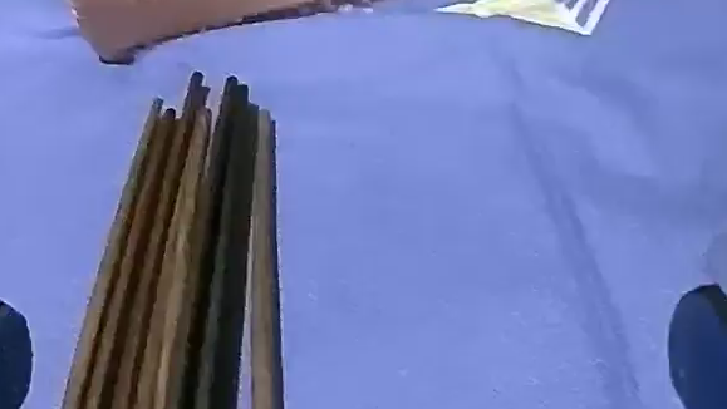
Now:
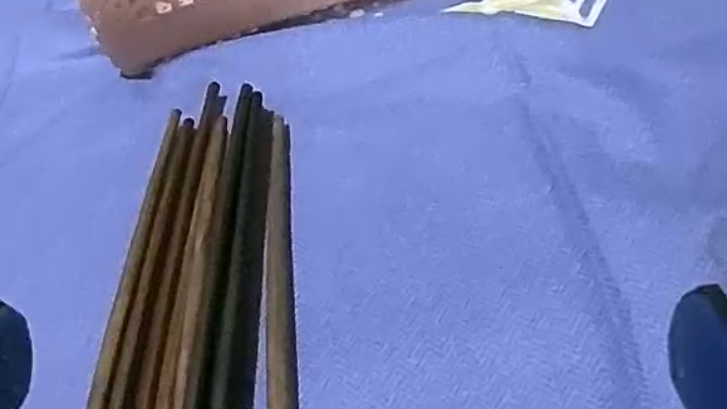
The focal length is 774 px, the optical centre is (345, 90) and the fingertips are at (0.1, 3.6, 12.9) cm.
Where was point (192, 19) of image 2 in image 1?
[177, 5]
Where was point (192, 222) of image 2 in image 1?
[174, 218]
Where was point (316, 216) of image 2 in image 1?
[302, 215]
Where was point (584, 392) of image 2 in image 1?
out of view
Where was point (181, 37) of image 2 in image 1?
[164, 23]
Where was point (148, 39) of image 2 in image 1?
[130, 23]
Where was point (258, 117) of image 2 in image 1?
[243, 111]
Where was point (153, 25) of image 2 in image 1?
[136, 9]
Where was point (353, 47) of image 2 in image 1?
[342, 42]
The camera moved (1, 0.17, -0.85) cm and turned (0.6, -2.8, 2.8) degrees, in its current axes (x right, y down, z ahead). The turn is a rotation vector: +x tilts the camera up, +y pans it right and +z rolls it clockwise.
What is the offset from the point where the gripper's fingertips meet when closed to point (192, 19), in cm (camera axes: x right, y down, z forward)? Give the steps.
Same point in image 1: (177, 5)
Lens distortion: too large to triangulate
Depth by eye ≈ 36.4 cm
Right of the camera = (x − centre x) × depth / focal length = (192 − 345) × 36.4 / 774 = -7.2 cm
Down from the camera = (y − centre y) × depth / focal length = (19 − 90) × 36.4 / 774 = -3.3 cm
From the fingertips = (right, down, depth) − fingertips = (-7.2, -3.3, 36.4) − (0.1, 3.6, 12.9) = (-7.3, -6.9, 23.5) cm
Is that point where the fingertips would close? no
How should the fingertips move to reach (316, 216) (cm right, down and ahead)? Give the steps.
Same point in image 1: (302, 215)
Lens distortion: small
Without the rotation = (302, 215) rotated by (-0.6, 2.8, -2.8) degrees = (346, 224)
Shift in x = 346 − 316 = 30 px
Pixels from centre = 346 − 345 = 1 px
Depth = (focal length × move right − pixels from centre × move ahead) / shift = (774 × 1 − 1 × (-0.85)) / 30 = (774 − (-0.85)) / 30 = 774.85 / 30 = 25.8 cm
Right of the camera = (x − centre x) × depth / focal length = (316 − 345) × 25.8 / 774 = -1.0 cm
Down from the camera = (y − centre y) × depth / focal length = (216 − 90) × 25.8 / 774 = 4.2 cm
From the fingertips = (right, down, depth) − fingertips = (-1.0, 4.2, 25.8) − (0.1, 3.6, 12.9) = (-1.1, 0.6, 12.9) cm
Is that point where the fingertips would close? no
